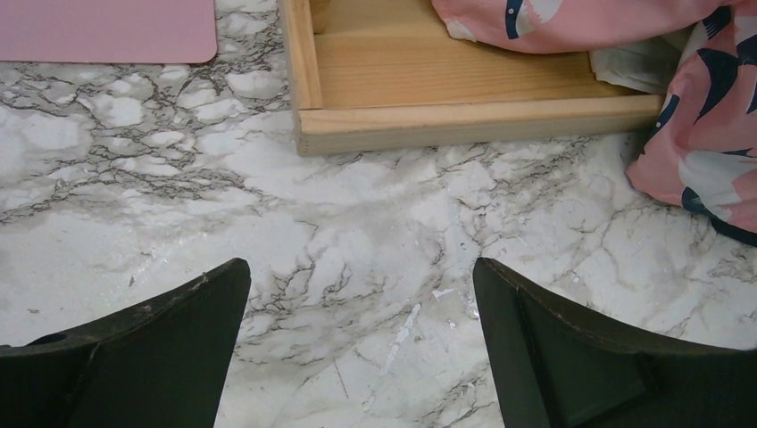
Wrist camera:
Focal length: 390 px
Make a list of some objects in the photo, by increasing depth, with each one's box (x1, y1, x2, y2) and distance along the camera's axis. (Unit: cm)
1. pink mat: [0, 0, 217, 63], 26.6 cm
2. wooden tray: [279, 0, 662, 155], 30.8 cm
3. pink patterned cloth: [432, 0, 757, 244], 32.4 cm

